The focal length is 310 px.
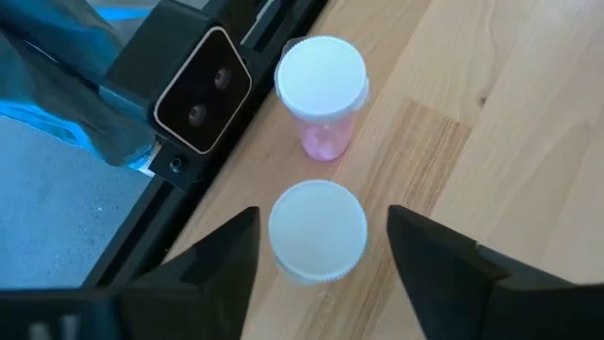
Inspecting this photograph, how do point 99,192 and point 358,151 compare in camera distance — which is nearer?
point 358,151

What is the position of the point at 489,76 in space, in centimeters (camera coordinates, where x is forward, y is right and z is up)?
(15.1, 9.4, 4.5)

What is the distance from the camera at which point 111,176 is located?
42.71 inches

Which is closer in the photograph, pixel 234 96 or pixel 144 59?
pixel 144 59

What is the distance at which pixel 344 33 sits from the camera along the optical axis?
0.546ft

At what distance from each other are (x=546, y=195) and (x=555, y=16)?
95 mm

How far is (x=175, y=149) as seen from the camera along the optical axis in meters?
0.149

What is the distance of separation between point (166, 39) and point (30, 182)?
140.1 centimetres

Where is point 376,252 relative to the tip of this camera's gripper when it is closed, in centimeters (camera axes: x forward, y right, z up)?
(2.7, 2.3, -2.0)

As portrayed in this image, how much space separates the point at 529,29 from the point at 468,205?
0.099 meters

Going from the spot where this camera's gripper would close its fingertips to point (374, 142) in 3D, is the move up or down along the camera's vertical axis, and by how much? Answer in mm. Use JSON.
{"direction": "up", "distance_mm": 31}

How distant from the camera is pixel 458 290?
0.068m

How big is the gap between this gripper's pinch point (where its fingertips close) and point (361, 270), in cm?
4.1

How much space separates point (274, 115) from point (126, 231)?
3.68 inches

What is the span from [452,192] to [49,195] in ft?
4.548

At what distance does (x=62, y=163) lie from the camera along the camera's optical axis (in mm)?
1121

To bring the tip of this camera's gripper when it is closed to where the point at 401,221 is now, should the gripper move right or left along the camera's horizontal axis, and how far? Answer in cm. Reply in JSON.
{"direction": "right", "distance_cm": 2.1}

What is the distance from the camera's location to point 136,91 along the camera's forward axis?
10.4 cm

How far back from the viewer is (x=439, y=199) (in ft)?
0.456

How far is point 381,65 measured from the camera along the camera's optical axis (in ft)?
0.522

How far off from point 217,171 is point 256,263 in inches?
3.00

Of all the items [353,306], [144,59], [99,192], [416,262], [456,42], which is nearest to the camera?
[416,262]

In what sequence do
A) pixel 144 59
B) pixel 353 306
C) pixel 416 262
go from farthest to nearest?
pixel 353 306
pixel 144 59
pixel 416 262

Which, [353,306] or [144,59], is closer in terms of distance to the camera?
[144,59]

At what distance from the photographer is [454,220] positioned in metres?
0.136

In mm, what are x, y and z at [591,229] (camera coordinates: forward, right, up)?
(129, 124, -27)

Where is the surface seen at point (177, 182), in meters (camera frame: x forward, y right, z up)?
(0.149, -0.061, -0.008)
